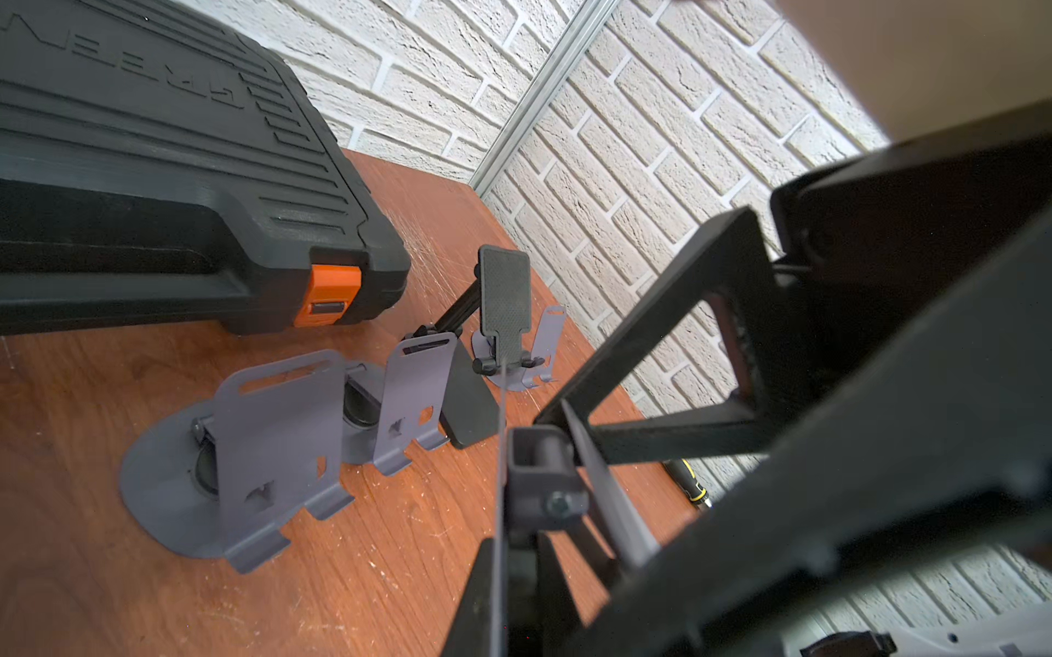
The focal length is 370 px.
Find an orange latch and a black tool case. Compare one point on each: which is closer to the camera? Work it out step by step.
Orange latch: at (334, 286), depth ≈ 25.6 cm
Black tool case: at (181, 183), depth ≈ 20.3 cm
Depths: 20.3 < 25.6
Answer: black tool case
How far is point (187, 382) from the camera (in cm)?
21.6
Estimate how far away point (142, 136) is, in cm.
20.4
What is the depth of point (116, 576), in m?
0.16
